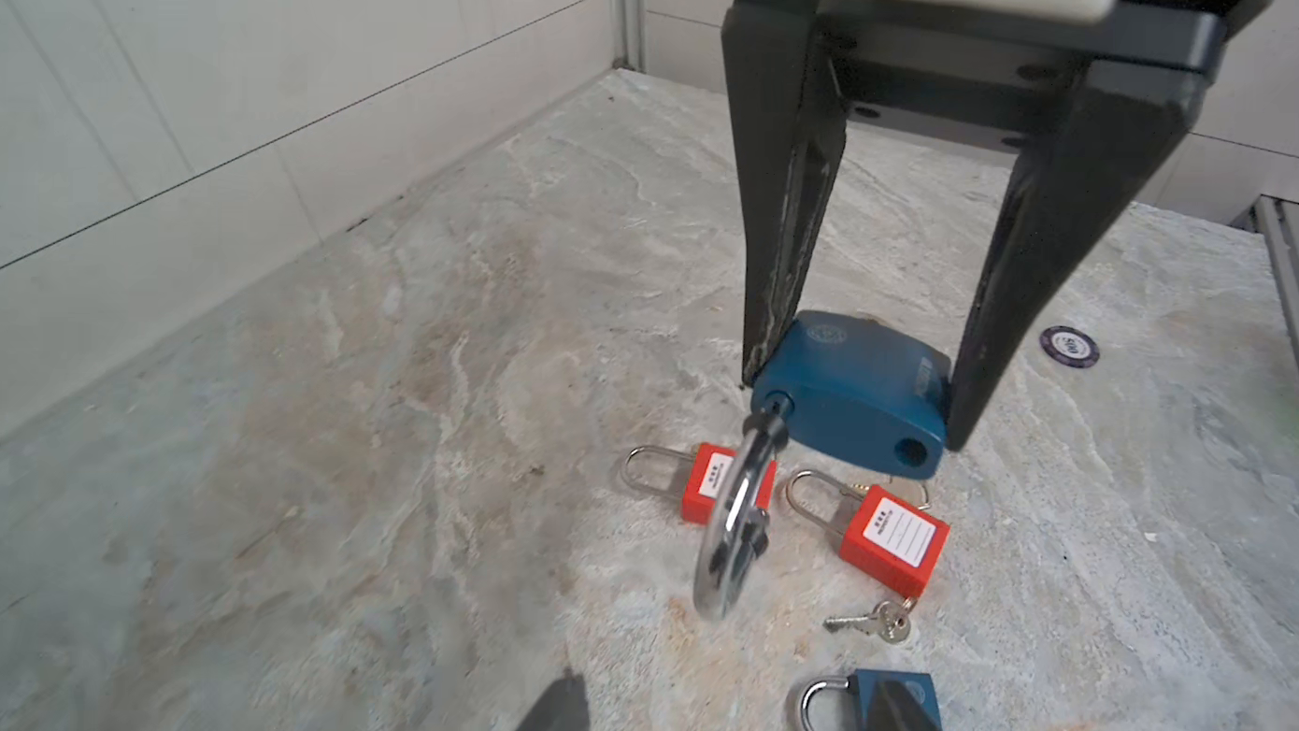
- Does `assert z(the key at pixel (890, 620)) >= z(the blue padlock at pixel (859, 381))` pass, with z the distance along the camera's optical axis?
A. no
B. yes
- B
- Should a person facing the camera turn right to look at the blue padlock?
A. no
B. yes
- A
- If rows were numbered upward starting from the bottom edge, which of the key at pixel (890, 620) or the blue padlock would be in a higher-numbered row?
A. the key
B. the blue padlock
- B
